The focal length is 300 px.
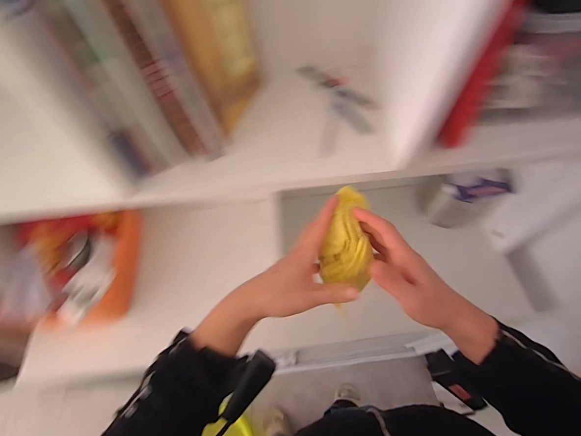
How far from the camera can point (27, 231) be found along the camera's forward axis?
568 millimetres

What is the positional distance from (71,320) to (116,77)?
463 millimetres

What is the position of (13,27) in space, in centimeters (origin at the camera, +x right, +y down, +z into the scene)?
(-20.0, -13.8, 21.5)

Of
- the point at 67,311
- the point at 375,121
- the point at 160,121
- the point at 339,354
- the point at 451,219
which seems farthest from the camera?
the point at 339,354

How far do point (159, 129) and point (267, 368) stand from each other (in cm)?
29.2

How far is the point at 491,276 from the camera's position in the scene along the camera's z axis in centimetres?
72.6

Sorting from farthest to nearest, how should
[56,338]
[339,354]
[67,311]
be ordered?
1. [339,354]
2. [56,338]
3. [67,311]

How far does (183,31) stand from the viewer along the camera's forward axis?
295mm

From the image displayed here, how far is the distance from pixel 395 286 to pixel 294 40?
15.38 inches

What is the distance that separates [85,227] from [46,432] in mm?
1323

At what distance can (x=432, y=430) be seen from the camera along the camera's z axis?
0.302 m

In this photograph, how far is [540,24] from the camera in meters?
0.298

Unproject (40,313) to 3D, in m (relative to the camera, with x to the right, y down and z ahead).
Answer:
(-0.482, 0.183, 0.575)

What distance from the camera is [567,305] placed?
0.634 metres

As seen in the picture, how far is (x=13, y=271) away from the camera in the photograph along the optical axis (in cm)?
55.8

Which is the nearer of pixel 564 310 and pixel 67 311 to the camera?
pixel 67 311

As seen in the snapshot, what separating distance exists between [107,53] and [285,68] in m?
0.292

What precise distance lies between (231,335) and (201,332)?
0.029m

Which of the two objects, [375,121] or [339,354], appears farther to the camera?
[339,354]

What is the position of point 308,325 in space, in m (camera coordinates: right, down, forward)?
(0.070, 0.422, 1.173)

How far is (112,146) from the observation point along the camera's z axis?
330 millimetres

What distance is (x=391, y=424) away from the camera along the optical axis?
315 mm

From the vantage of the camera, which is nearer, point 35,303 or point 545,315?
point 35,303
